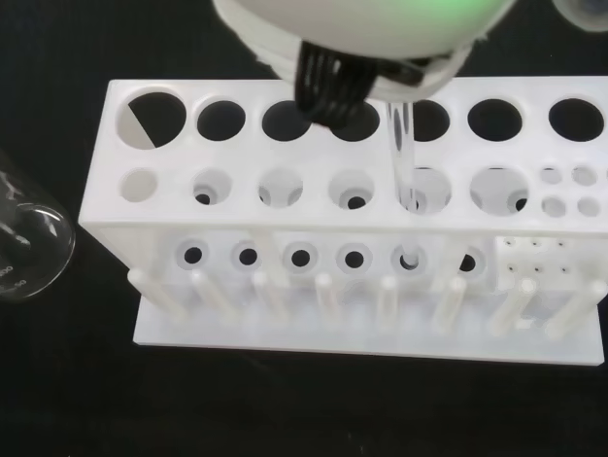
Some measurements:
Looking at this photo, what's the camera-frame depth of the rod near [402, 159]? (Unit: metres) It's roughly 0.238 metres from the lens.
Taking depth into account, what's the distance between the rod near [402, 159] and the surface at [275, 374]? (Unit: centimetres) It's about 13.0 centimetres.
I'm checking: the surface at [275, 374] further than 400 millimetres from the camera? no
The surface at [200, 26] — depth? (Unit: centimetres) Somewhere near 39.3 centimetres.
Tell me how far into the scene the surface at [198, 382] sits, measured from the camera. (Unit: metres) Around 0.301 metres.
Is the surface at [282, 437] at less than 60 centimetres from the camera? yes
